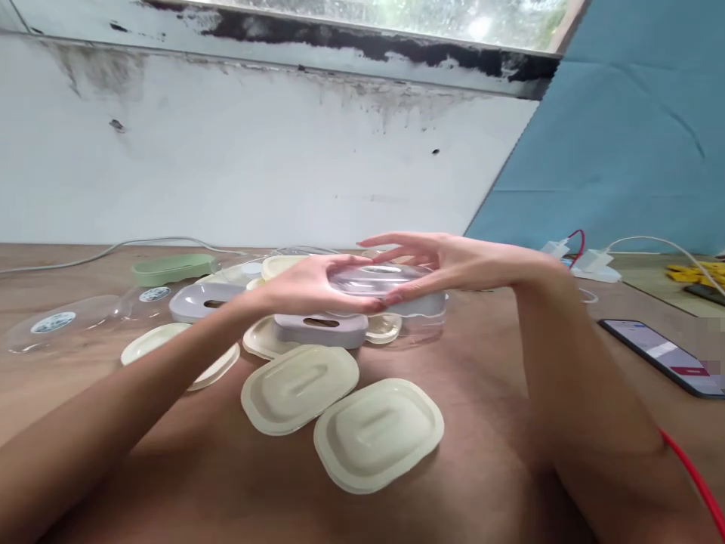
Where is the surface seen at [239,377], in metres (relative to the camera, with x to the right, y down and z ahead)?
(-0.156, 0.177, 0.290)

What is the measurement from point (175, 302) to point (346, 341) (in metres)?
0.260

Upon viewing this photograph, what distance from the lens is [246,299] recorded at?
8.08 inches

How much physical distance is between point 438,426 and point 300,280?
25.1 cm

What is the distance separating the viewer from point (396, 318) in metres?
0.379

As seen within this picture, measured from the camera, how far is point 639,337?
445mm

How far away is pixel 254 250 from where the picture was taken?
0.516 meters

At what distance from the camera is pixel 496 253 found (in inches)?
8.06

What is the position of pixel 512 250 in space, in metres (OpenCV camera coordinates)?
(0.121, -0.023, 0.205)

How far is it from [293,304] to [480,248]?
0.175 metres

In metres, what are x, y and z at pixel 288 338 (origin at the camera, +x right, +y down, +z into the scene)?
(-0.099, 0.118, 0.311)

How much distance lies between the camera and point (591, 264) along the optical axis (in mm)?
624

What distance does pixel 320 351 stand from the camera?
305 mm

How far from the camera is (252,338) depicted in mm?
329

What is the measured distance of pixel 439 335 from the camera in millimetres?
395

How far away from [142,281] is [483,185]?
2.405ft
